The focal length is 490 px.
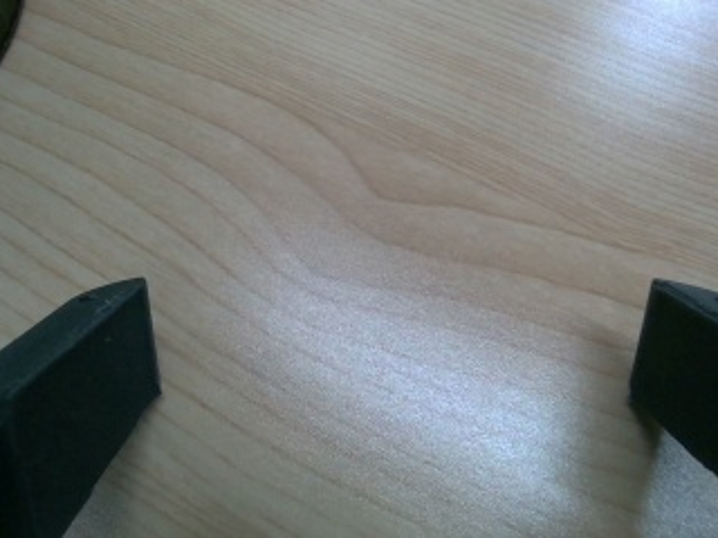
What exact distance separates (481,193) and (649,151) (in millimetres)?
47

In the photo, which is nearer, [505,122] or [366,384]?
[366,384]

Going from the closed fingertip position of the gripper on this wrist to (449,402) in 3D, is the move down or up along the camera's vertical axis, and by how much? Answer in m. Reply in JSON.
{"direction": "down", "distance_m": 0.021}

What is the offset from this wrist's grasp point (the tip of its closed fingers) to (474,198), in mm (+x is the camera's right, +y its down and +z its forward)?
(22, -24, 8)

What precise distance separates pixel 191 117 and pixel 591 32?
4.63 inches

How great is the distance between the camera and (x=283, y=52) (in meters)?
0.139

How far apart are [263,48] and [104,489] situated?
11.9 cm

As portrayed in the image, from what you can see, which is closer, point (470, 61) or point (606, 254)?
point (606, 254)

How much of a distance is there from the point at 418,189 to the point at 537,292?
0.037 meters

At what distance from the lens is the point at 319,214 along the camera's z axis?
0.386ft

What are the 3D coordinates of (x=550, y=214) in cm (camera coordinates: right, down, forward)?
(4.6, -1.3, 11.9)

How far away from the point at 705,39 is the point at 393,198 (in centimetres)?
10.7

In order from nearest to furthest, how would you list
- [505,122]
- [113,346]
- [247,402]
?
[113,346] → [247,402] → [505,122]

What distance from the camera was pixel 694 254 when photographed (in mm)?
115

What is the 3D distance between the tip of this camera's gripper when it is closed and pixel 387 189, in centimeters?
2.7

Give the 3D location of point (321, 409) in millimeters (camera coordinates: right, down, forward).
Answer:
(-8, 29, 100)

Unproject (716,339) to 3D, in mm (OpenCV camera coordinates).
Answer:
(51, 10, 71)

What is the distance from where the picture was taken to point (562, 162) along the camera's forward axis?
12.5 cm

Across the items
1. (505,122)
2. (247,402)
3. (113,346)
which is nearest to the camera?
(113,346)

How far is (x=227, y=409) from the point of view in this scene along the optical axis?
0.326 feet

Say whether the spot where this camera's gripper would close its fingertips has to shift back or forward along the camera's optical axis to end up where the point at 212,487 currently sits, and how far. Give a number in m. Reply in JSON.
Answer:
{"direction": "back", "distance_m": 0.019}

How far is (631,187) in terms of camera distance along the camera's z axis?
12.2 cm

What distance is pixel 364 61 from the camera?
0.138m

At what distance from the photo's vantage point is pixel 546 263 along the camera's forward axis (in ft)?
0.372

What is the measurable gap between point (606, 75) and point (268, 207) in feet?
0.332

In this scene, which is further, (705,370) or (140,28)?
(140,28)

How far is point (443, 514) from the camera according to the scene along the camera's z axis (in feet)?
0.304
